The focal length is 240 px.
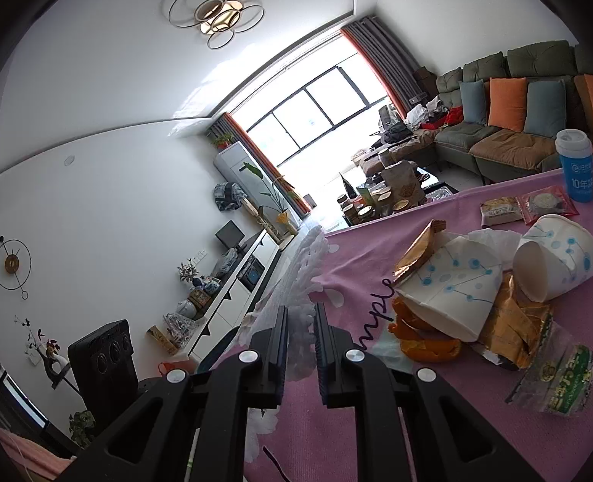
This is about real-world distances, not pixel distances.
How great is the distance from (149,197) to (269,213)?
1813 millimetres

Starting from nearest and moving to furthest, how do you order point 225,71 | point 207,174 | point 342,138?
point 225,71
point 207,174
point 342,138

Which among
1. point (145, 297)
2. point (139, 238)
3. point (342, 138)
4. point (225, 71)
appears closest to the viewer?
point (145, 297)

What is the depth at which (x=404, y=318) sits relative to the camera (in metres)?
0.187

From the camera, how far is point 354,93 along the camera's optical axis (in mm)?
3930

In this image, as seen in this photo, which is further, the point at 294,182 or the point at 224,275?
the point at 294,182

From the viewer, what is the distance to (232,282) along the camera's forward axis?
2.197 metres

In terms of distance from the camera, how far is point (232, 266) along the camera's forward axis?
2.521 meters

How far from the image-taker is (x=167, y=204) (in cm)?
241.3

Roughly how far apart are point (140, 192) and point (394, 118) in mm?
3463

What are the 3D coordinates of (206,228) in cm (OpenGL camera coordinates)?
(-111.8, 16.5, -276.9)

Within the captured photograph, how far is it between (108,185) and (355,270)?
8.560ft

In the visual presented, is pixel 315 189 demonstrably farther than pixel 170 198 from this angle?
Yes

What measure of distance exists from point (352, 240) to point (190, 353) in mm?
1627

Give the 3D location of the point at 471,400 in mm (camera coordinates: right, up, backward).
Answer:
(121, -108, -98)

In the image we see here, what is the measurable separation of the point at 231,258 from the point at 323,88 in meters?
3.751

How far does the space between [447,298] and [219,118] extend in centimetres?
423.0

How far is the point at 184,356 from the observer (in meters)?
1.464

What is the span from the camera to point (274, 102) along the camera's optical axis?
3918 millimetres

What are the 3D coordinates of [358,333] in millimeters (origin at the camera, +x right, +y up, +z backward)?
(66, -98, -229)

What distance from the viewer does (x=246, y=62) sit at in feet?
7.835

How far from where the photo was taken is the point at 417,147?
6.302 ft

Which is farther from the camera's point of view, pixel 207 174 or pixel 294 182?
pixel 294 182
